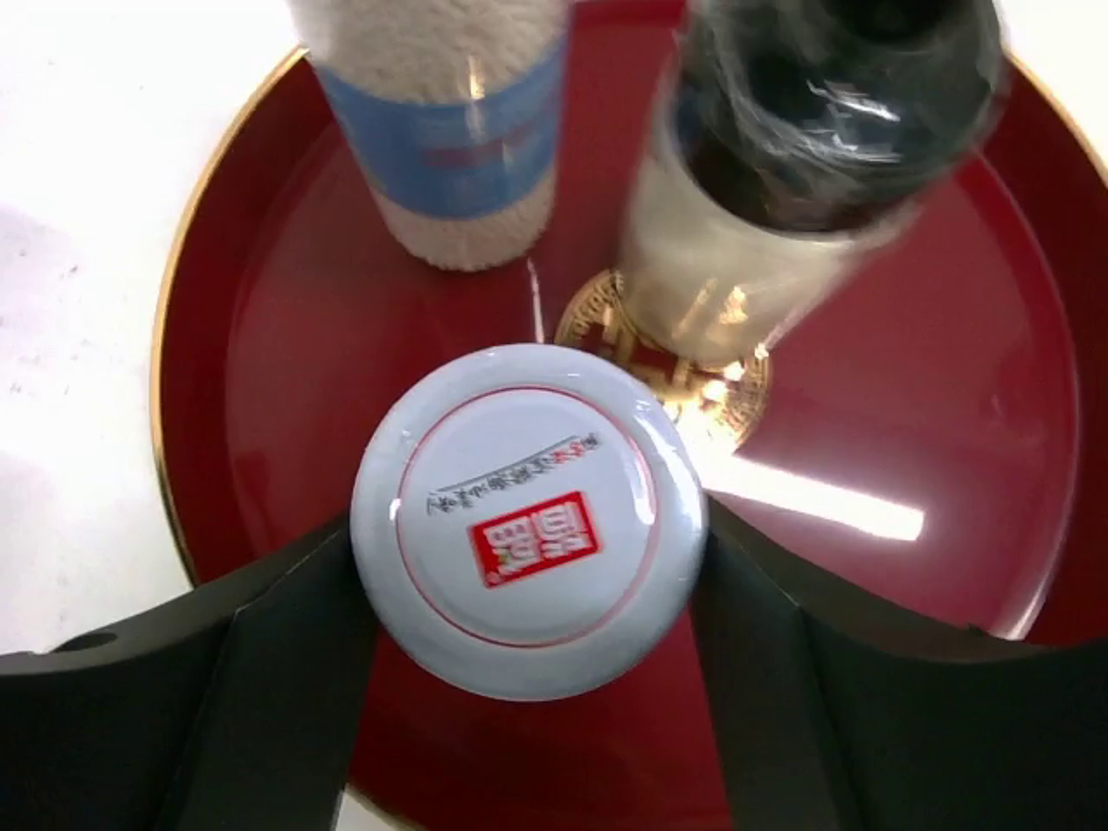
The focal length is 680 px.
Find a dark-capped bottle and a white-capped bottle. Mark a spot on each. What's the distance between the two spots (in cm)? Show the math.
Dark-capped bottle: pixel (814, 122), depth ~ 11.6 cm
White-capped bottle: pixel (520, 502), depth ~ 11.3 cm
Difference across the image ~ 8.2 cm
Depth difference = 11.6 - 11.3 = 0.3 cm
Total distance = sqrt(difference across the image**2 + depth difference**2) = sqrt(8.2**2 + 0.3**2) = 8.2 cm
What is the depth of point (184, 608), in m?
0.087
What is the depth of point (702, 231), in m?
0.150
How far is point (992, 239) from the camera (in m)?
0.233
